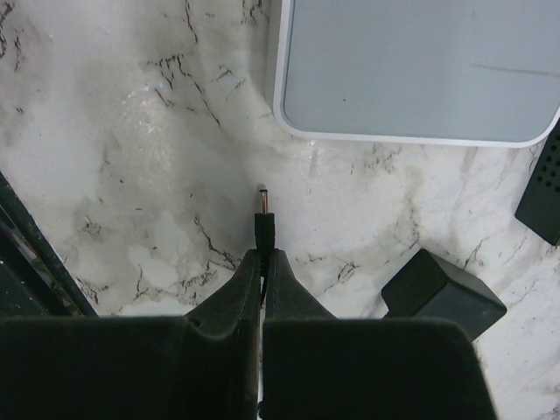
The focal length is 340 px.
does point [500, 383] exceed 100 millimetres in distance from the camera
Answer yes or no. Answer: Yes.
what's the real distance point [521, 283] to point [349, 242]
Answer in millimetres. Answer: roughly 120 millimetres
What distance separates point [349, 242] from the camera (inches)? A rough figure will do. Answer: About 6 inches.
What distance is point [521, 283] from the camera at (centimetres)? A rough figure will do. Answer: Point [521, 283] sits about 20 centimetres away.
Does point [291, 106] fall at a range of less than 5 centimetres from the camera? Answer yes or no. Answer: No.
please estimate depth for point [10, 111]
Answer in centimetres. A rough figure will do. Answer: Estimated at 11 centimetres.
